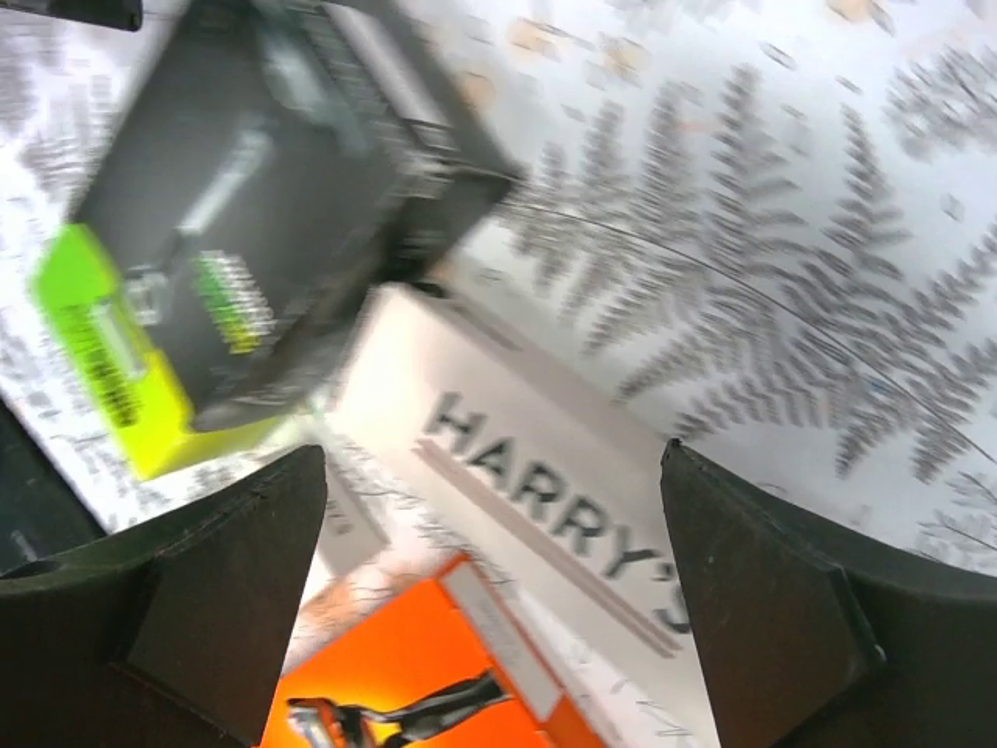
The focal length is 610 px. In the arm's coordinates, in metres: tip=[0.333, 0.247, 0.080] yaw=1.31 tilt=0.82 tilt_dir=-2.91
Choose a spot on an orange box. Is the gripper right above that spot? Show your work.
Orange box: at (438, 670)
Where the gripper would land: (541, 432)
Gap right in the picture ≈ -0.047 m
Gap up in the picture ≈ -0.100 m
Picture right, in the arm's axes = (cos(yaw), sin(yaw)) = (cos(1.31), sin(1.31)) = (0.258, 0.966)
Picture up, in the arm's axes = (-sin(yaw), cos(yaw)) = (-0.966, 0.258)
Move = gap right · picture right + gap up · picture up = -0.047 · (0.258, 0.966) + (-0.100) · (-0.966, 0.258) = (0.084, -0.071) m
New position = tip + move = (0.333, 0.247) + (0.084, -0.071) = (0.417, 0.176) m
Length of the move = √(0.084² + (-0.071)²) = 0.110 m
Lined up (within 0.02 m)? 0.110 ≥ 0.02, so no
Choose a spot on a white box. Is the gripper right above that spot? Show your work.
White box: at (541, 471)
Where the gripper would land: (541, 432)
Gap right in the picture ≈ 0.000 m
Gap up in the picture ≈ -0.011 m
Picture right, in the arm's axes = (cos(yaw), sin(yaw)) = (cos(1.31), sin(1.31)) = (0.258, 0.966)
Picture up, in the arm's axes = (-sin(yaw), cos(yaw)) = (-0.966, 0.258)
Move = gap right · picture right + gap up · picture up = 0.000 · (0.258, 0.966) + (-0.011) · (-0.966, 0.258) = (0.011, -0.003) m
New position = tip + move = (0.333, 0.247) + (0.011, -0.003) = (0.344, 0.244) m
Length of the move = √(0.011² + (-0.003)²) = 0.011 m
Lined up (within 0.02 m)? 0.011 < 0.02, so yes
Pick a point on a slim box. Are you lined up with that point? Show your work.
Slim box: at (299, 159)
Where the gripper would land: (541, 432)
Gap right in the picture ≈ -0.065 m
Gap up in the picture ≈ 0.076 m
Picture right, in the arm's axes = (cos(yaw), sin(yaw)) = (cos(1.31), sin(1.31)) = (0.258, 0.966)
Picture up, in the arm's axes = (-sin(yaw), cos(yaw)) = (-0.966, 0.258)
Move = gap right · picture right + gap up · picture up = -0.065 · (0.258, 0.966) + 0.076 · (-0.966, 0.258) = (-0.090, -0.043) m
New position = tip + move = (0.333, 0.247) + (-0.090, -0.043) = (0.243, 0.204) m
Length of the move = √((-0.090)² + (-0.043)²) = 0.100 m
Lined up (within 0.02 m)? 0.100 ≥ 0.02, so no
